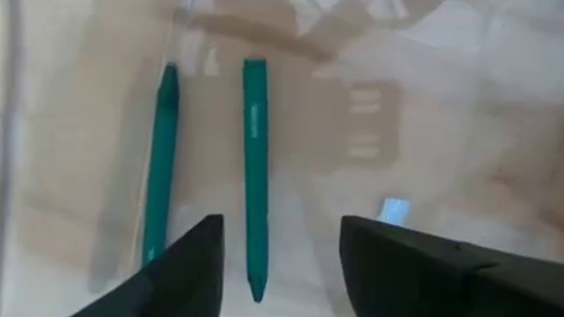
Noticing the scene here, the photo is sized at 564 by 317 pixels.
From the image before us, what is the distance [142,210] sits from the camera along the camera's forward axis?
16.4 centimetres

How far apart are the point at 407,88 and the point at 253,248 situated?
83 mm

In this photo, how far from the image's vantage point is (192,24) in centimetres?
14.7

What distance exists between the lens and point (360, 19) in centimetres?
15.1

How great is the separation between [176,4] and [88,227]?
92mm

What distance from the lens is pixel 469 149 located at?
0.168 metres

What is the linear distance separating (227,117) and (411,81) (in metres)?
0.068

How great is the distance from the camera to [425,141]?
0.166m

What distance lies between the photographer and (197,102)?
6.08 inches

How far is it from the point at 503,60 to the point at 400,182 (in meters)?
0.057

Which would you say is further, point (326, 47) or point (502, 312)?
point (326, 47)

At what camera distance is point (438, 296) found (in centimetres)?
7.0

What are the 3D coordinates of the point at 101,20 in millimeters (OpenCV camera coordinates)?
(-63, -48, 144)

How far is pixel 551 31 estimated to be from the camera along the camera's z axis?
159 millimetres

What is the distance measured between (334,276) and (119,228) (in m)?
0.089

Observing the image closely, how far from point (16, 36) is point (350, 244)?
13.2cm

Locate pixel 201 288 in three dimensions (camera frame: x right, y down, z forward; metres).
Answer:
(-0.014, 0.022, 0.071)

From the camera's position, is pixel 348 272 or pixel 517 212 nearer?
pixel 348 272

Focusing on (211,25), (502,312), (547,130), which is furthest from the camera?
(547,130)

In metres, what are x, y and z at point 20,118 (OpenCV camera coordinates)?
(-0.097, -0.015, 0.150)

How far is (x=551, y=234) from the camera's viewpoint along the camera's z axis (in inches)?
7.15

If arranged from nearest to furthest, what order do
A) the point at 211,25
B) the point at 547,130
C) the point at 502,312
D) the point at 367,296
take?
the point at 502,312 < the point at 367,296 < the point at 211,25 < the point at 547,130

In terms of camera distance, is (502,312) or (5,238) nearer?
(502,312)
